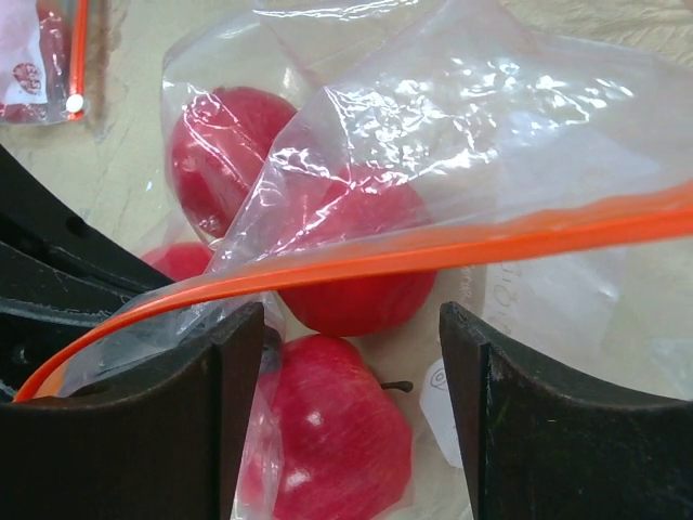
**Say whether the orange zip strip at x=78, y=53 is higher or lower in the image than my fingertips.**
higher

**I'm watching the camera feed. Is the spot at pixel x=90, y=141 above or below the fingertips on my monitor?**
above

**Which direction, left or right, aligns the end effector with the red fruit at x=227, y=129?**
left

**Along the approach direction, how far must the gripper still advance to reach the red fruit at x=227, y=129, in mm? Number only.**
77

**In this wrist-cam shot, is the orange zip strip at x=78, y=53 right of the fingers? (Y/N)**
N

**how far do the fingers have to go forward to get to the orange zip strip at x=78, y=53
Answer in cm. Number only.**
28.1

